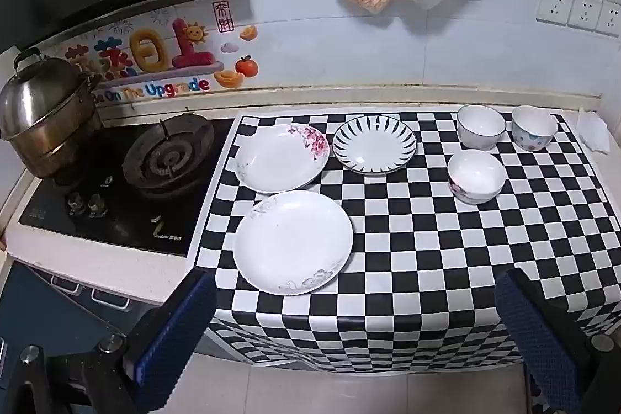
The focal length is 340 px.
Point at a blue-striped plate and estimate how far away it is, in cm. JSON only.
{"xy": [373, 145], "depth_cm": 72.1}
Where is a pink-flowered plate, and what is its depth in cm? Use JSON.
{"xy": [280, 157], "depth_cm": 71.0}
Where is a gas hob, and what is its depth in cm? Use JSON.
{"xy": [168, 156], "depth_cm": 69.7}
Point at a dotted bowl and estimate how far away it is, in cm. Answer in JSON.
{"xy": [534, 127], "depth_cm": 67.4}
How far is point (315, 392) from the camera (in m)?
1.013
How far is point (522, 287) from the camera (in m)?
0.094
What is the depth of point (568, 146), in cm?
69.9
